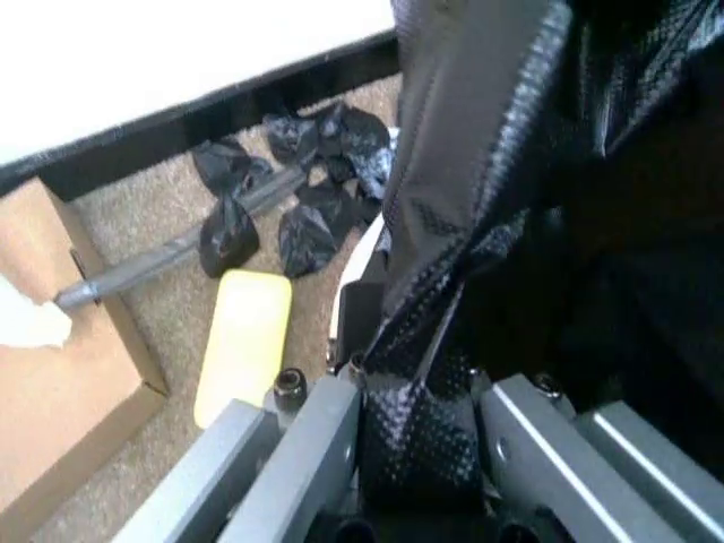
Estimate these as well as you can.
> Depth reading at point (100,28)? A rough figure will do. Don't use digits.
twenty-nine centimetres
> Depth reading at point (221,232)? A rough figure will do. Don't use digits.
thirty-five centimetres
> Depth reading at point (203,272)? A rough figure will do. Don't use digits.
thirty-eight centimetres
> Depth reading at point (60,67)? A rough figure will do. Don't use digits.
thirty centimetres
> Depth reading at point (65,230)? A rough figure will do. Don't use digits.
thirty-two centimetres
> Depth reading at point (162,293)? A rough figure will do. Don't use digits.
thirty-seven centimetres
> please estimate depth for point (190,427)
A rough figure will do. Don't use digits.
thirty-three centimetres
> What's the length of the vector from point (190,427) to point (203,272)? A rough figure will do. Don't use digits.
twelve centimetres
